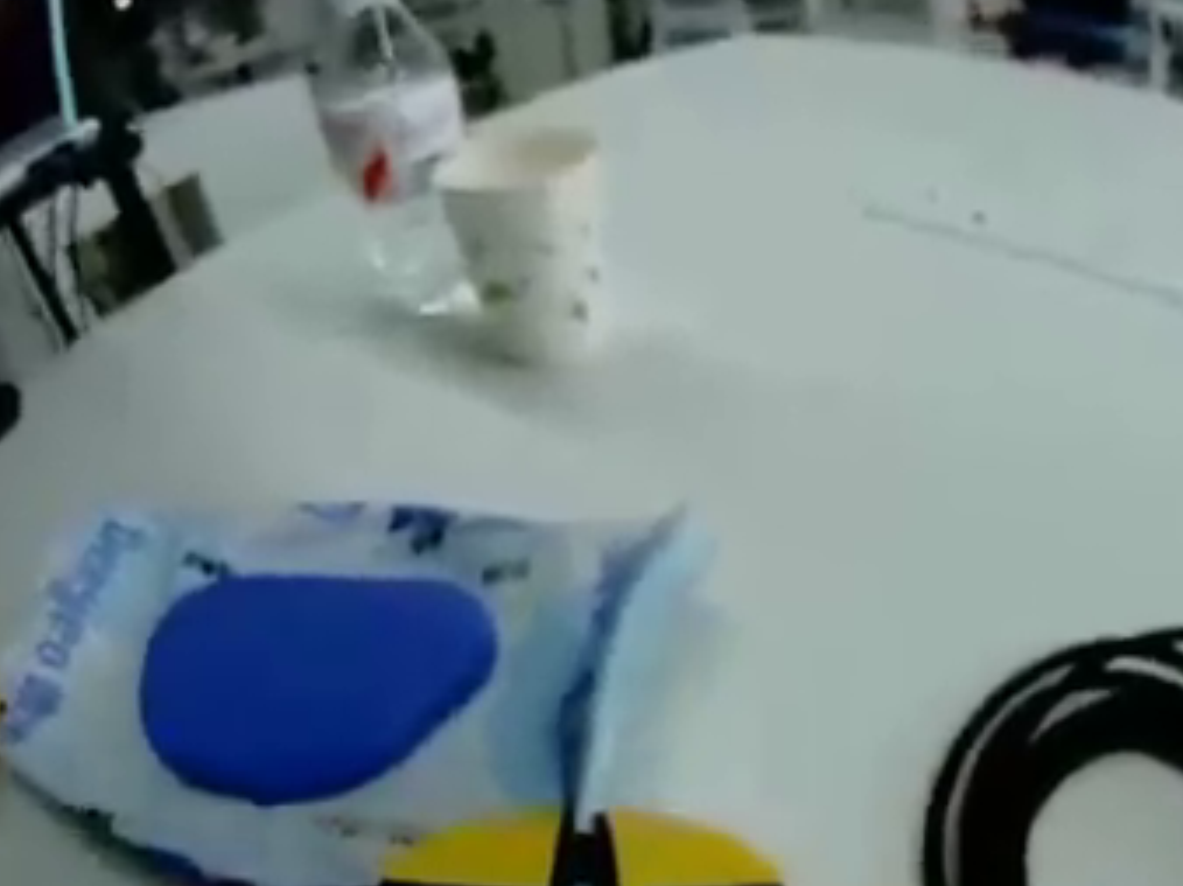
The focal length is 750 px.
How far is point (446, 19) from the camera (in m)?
3.99
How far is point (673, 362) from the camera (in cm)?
28.7
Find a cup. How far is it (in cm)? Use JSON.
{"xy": [519, 190], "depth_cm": 24.8}
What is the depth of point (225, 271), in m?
0.50
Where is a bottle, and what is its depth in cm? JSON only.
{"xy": [386, 99], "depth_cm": 28.4}
